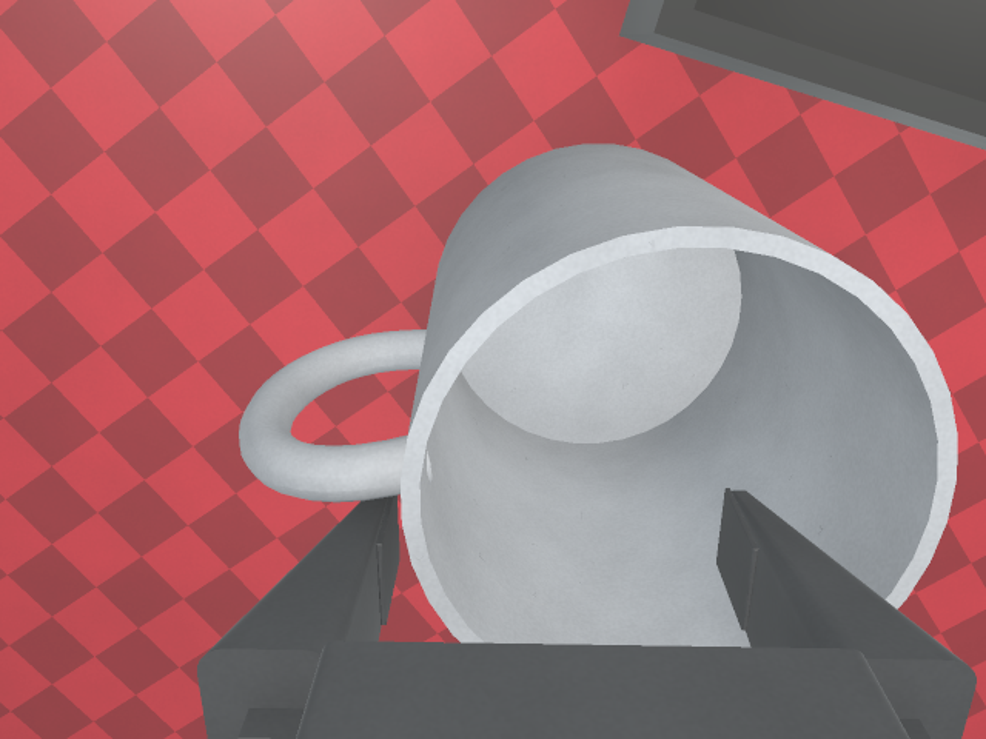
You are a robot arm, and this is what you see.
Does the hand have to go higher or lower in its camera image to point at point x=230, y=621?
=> down
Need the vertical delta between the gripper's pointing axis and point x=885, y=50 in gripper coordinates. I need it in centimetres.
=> up by 8.1
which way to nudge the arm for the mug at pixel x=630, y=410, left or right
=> right
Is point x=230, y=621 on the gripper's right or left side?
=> left
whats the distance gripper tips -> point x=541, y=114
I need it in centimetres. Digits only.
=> 10.8
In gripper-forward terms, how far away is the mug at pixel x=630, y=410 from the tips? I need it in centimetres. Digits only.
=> 8.0
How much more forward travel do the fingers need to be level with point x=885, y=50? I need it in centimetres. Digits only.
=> 8.6
